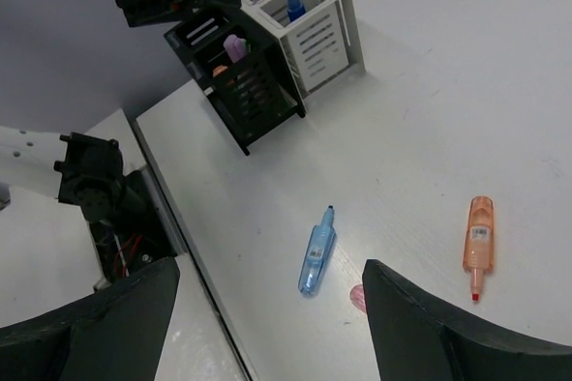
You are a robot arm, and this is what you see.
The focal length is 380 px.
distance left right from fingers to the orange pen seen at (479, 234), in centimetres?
20.1 right

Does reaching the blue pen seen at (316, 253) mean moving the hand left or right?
right

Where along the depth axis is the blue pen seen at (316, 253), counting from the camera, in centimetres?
43.0

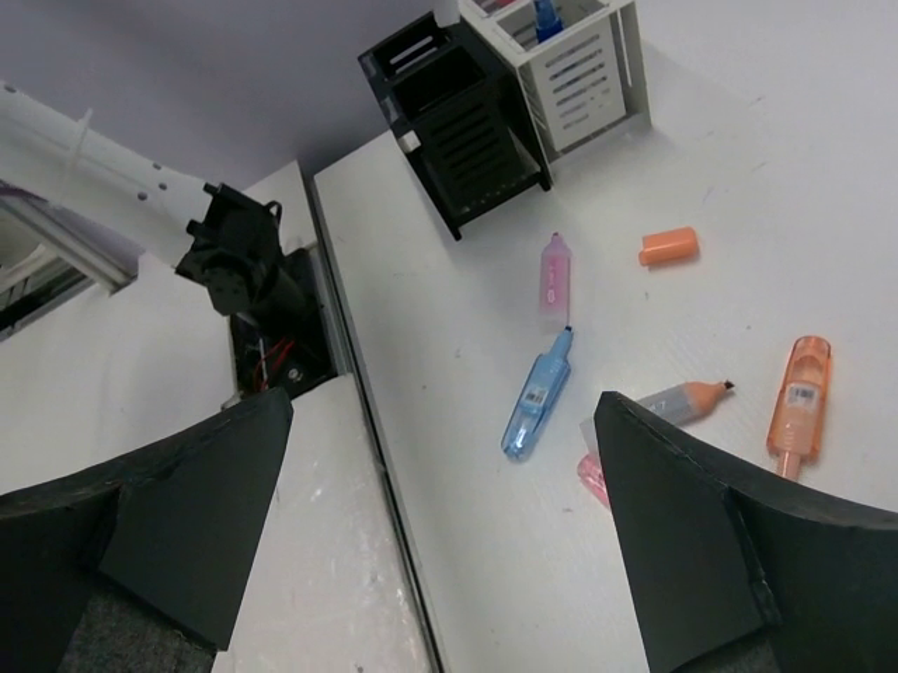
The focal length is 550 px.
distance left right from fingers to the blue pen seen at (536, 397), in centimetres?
6.0 right

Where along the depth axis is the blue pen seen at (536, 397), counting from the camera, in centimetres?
40.4

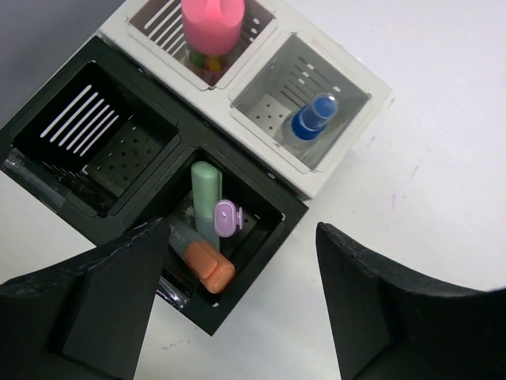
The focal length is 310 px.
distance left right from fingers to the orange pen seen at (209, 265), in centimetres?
2.2 left

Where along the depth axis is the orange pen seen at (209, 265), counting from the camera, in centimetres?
20.5

